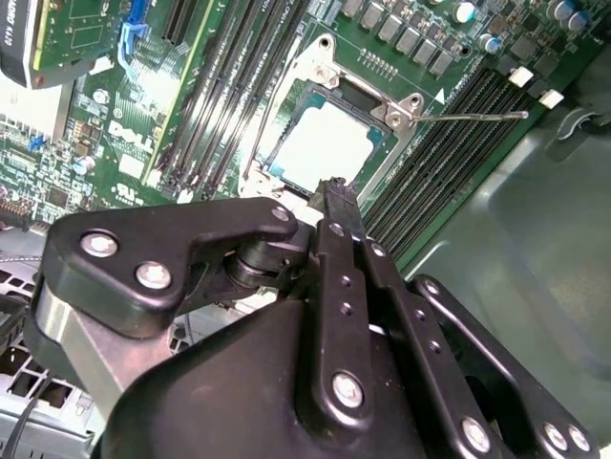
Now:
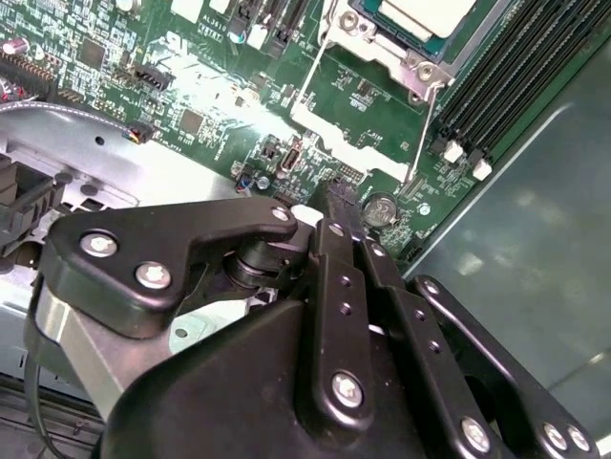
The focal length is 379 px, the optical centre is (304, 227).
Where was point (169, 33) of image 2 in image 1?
[119, 184]
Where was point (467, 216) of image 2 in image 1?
hidden
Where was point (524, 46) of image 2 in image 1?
[406, 197]
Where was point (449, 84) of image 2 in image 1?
hidden
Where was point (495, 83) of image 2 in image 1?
[386, 222]
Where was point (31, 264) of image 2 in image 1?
[7, 371]
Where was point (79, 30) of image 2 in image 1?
[46, 181]
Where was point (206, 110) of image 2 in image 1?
hidden
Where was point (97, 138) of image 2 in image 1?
hidden
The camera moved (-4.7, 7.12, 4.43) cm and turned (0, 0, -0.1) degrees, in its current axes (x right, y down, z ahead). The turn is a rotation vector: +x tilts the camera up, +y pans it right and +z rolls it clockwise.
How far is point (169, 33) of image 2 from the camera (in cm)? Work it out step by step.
In image 1: (119, 184)
Lens distortion: small
Corrected for the turn = (119, 184) rotated by (0, 0, 0.1) degrees = (119, 184)
Shift in y = 184 - 33 = 151 px
Pixels from centre = 184 - 227 = -43 px
Depth = (focal length * move down - pixels from centre * move ahead) / shift = (379 * 7.12 - (-43) * 4.43) / 151 = (2698.48 - (-190.49)) / 151 = 2888.97 / 151 = 19.1 cm
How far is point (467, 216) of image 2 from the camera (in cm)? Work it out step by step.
In image 1: hidden, so can't triangulate
Depth by eye ≈ 22.5 cm
